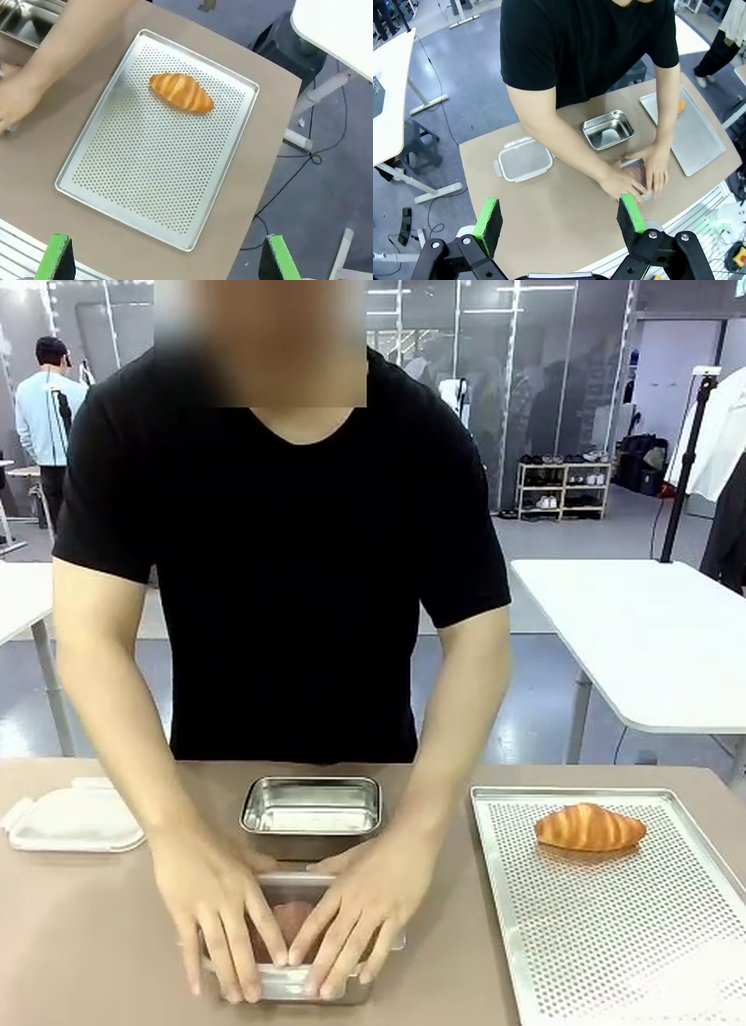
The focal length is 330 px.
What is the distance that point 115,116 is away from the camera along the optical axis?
69.1 centimetres

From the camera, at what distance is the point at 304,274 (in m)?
1.597

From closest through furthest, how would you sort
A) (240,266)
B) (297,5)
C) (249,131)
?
(249,131), (297,5), (240,266)

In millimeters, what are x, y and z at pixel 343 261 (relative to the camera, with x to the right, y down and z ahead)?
(865, 653, 1606)

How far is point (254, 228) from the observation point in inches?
63.37

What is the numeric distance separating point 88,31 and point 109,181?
0.973ft

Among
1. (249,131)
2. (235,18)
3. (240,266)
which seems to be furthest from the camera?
(235,18)

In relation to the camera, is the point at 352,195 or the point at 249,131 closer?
the point at 249,131

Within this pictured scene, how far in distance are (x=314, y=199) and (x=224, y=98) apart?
1.202 m

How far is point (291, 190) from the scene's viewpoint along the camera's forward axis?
1688mm

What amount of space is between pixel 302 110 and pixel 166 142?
34.16 inches

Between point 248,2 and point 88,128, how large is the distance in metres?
1.604

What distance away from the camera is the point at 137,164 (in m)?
0.677

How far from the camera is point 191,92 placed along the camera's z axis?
2.248 ft

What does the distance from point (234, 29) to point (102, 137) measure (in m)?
1.404

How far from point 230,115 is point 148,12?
0.316m

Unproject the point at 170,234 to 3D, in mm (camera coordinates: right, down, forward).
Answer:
(-31, 189, 655)

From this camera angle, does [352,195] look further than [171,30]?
Yes

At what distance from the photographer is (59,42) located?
52.6 cm

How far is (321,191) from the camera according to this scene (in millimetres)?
1718

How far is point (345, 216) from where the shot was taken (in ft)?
5.611

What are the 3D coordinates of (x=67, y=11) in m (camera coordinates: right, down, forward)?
(-0.198, -0.219, 0.516)

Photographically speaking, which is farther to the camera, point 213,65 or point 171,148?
point 213,65
